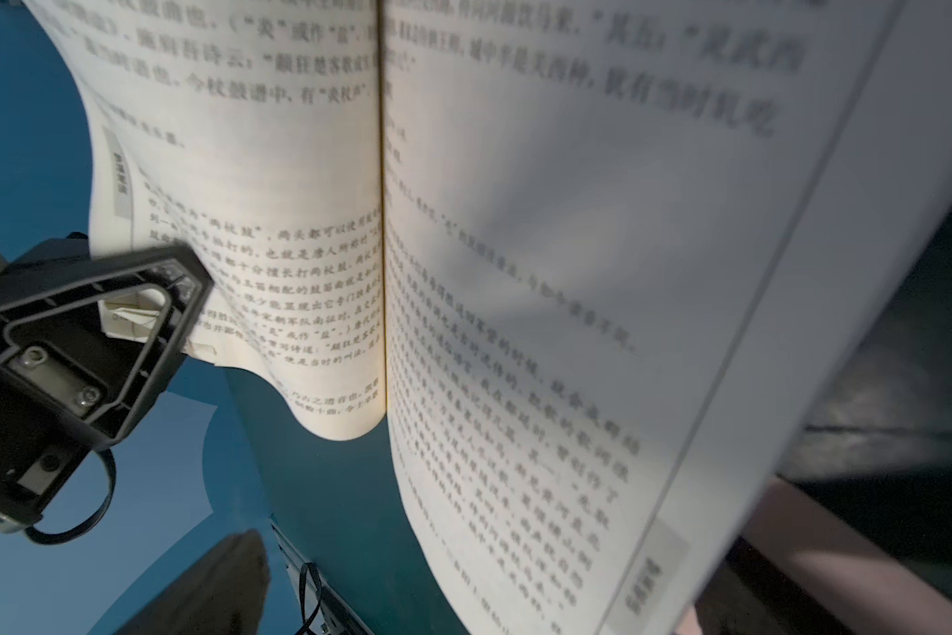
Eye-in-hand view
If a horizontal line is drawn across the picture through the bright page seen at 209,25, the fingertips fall below it.
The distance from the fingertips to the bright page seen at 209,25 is 0.112 meters.
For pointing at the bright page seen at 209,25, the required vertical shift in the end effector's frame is up.
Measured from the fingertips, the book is 0.088 meters away.
